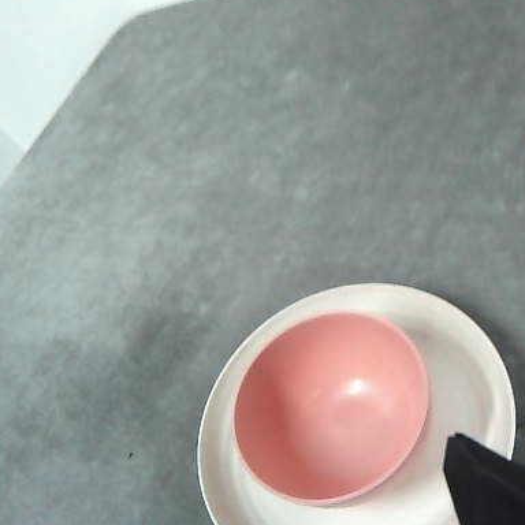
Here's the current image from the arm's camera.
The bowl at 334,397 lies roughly 30.2 cm from the fingertips.
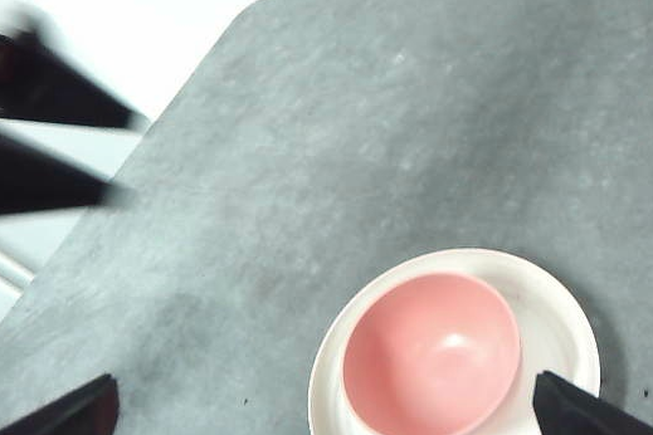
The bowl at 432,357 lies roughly 30.4 cm from the fingertips.
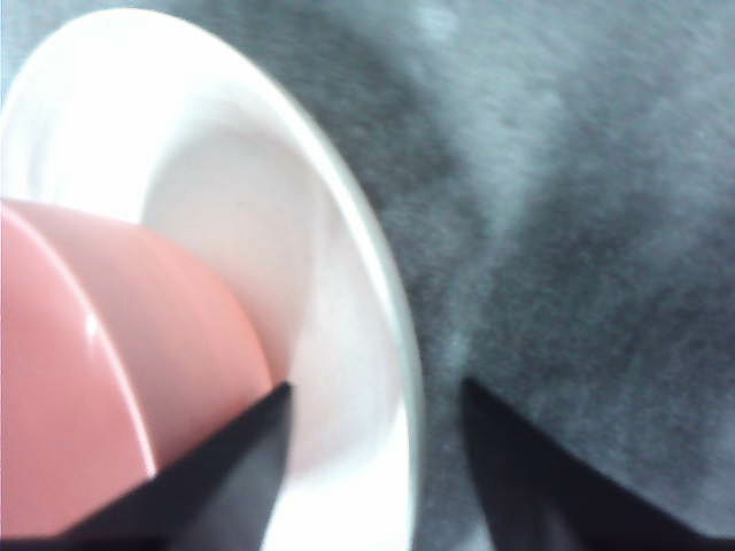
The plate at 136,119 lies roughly 10.5 cm from the fingertips.
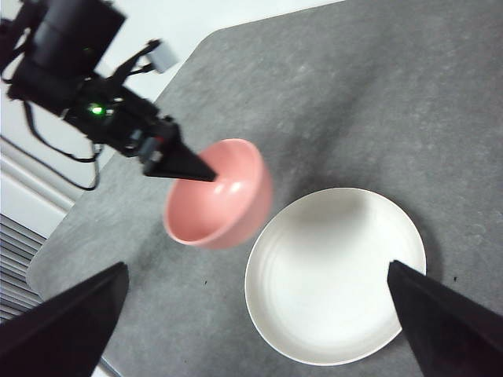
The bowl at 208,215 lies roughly 32.7 cm from the fingertips.
